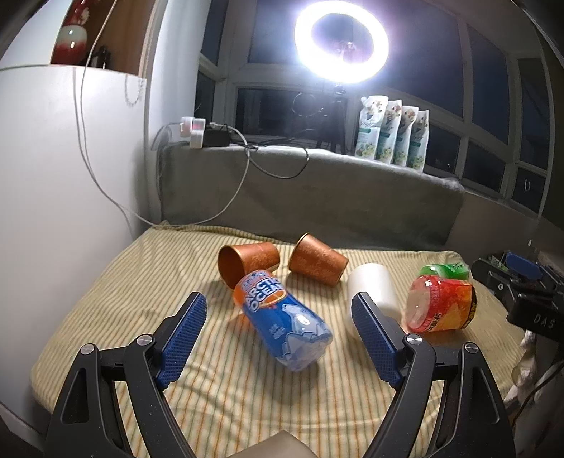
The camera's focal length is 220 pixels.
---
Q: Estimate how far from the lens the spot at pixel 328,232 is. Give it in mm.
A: around 539 mm
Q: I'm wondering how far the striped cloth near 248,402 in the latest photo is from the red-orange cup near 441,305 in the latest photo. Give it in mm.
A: around 261 mm
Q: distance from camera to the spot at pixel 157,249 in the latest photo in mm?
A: around 400 mm
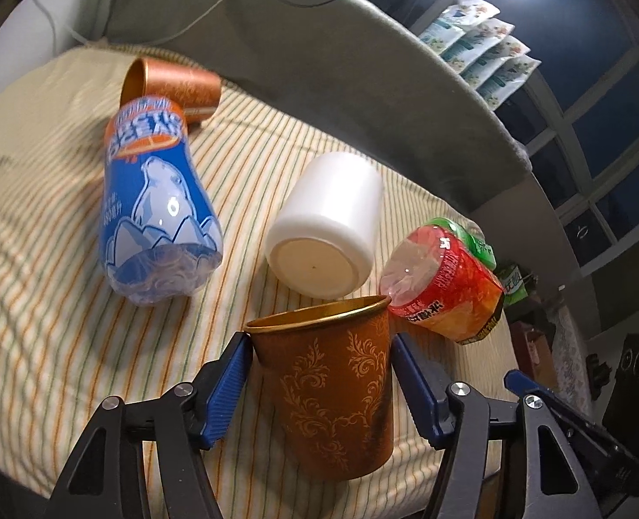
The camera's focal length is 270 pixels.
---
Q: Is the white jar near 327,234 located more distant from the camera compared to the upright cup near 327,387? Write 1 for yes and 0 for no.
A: 1
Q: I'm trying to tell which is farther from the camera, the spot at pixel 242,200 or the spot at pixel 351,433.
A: the spot at pixel 242,200
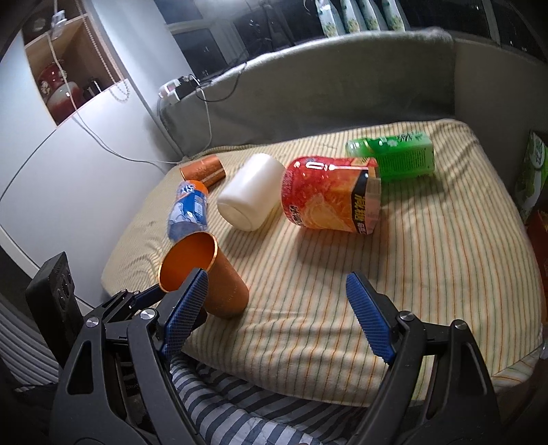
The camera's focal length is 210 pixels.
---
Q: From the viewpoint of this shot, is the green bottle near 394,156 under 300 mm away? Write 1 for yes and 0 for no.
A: 1
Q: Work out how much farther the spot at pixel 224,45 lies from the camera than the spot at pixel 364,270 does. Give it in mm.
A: around 723 mm
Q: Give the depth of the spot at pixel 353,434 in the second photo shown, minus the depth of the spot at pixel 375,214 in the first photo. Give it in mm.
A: -426 mm
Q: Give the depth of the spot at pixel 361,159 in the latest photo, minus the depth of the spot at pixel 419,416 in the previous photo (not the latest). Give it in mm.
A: 122 mm
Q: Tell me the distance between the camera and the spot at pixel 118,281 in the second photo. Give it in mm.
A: around 94 mm
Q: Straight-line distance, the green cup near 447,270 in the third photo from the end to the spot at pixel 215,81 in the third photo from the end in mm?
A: around 1284 mm
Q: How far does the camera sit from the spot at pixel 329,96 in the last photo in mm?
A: around 406 mm
